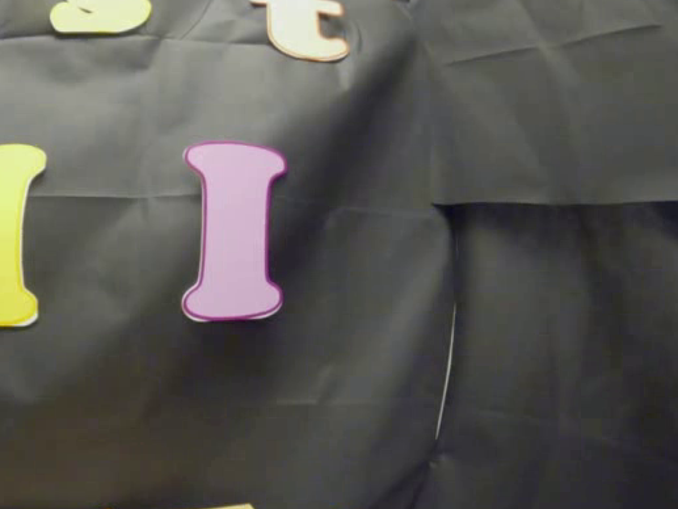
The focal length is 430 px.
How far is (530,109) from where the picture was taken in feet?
2.38

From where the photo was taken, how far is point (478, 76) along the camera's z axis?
81.2 cm

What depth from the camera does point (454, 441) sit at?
2.396 feet

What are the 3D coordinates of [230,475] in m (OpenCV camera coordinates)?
(-0.161, 0.401, 0.574)

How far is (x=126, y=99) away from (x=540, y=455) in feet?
3.23

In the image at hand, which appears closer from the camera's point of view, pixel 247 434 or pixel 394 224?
pixel 247 434

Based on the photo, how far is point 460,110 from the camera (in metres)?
0.83

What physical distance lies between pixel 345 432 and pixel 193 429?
10.62 inches

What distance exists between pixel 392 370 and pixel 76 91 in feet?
2.56

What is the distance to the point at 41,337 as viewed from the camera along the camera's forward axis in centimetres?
45.6

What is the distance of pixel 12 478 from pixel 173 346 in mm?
352

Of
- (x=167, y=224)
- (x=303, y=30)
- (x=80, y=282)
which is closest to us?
(x=80, y=282)

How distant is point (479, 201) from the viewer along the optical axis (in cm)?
77.7

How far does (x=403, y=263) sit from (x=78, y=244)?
1.821 ft

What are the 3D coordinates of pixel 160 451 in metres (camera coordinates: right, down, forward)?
(-0.258, 0.334, 0.523)

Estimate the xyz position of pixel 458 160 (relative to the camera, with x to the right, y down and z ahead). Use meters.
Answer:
(0.249, -0.220, 0.822)

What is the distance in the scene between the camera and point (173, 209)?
0.58 meters

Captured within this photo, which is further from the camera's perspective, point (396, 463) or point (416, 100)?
point (416, 100)

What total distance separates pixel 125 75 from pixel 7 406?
0.65 metres

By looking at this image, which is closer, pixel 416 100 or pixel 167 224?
pixel 167 224

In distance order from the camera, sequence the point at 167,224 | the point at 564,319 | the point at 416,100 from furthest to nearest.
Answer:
the point at 416,100 > the point at 564,319 > the point at 167,224

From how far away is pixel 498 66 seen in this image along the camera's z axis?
2.561 ft

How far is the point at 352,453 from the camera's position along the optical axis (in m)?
0.68
